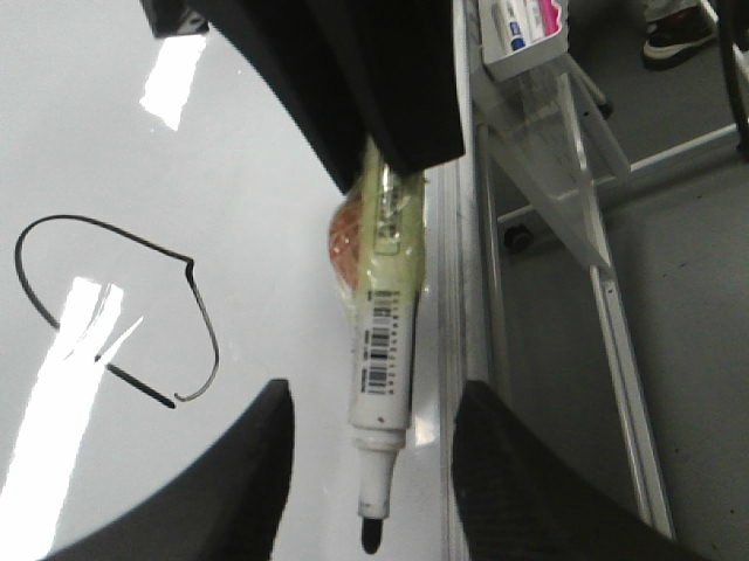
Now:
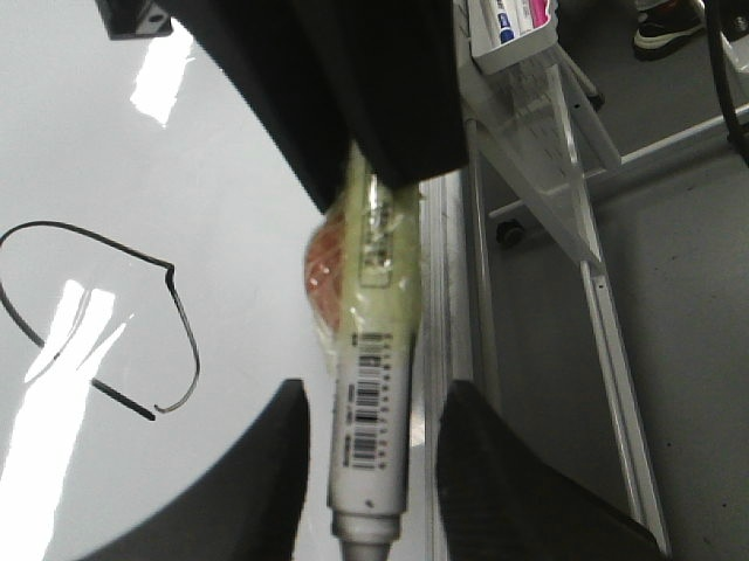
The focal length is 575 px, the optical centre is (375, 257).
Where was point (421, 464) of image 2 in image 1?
[436, 461]
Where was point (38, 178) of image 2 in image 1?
[60, 172]
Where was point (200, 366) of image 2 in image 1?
[219, 356]
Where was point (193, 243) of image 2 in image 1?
[211, 237]
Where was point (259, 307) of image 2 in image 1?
[276, 301]
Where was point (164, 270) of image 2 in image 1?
[184, 264]
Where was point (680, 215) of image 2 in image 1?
[689, 223]
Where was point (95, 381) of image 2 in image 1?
[114, 368]
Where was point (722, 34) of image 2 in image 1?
[734, 44]
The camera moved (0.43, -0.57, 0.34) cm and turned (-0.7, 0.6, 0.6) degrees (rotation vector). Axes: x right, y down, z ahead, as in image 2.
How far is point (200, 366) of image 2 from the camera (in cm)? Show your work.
In image 1: (219, 356)
Lens distortion: small
Without the rotation = (219, 356) rotated by (0.7, -0.6, -0.6) degrees = (214, 351)
Disparity in y = 351 − 366 = -15 px
Pixels from centre = 351 − 257 = 94 px
Depth = (focal length × move down − pixels from centre × move ahead) / disparity = (575 × (-0.57) − 94 × 0.34) / (-15) = (-327.75 − 31.96) / (-15) = -359.71 / (-15) = 24.0 cm
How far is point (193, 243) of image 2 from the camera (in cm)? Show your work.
In image 1: (211, 237)
Lens distortion: small
Without the rotation = (211, 237) rotated by (0.7, -0.6, -0.6) degrees = (204, 232)
Disparity in x = 204 − 193 = 11 px
Pixels from centre = 204 − 375 = -171 px
Depth = (focal length × move right − pixels from centre × move ahead) / disparity = (575 × 0.43 − (-171) × 0.34) / 11 = (247.25 − (-58.14)) / 11 = 305.39 / 11 = 27.8 cm
